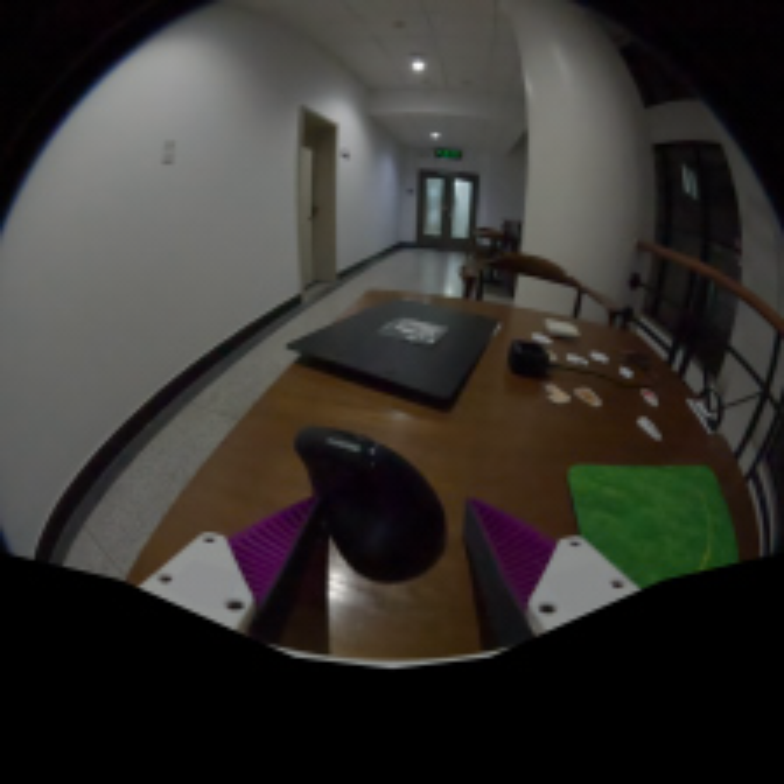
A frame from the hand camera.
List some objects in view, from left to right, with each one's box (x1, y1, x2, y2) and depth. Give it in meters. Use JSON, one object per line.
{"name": "black laptop", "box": [287, 301, 497, 406], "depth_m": 0.399}
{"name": "glass double door", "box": [416, 172, 480, 248], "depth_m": 5.813}
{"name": "wooden chair", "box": [462, 252, 626, 326], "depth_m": 1.163}
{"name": "small black box", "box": [508, 340, 550, 378], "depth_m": 0.364}
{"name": "small white sticker", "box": [546, 385, 570, 406], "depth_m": 0.344}

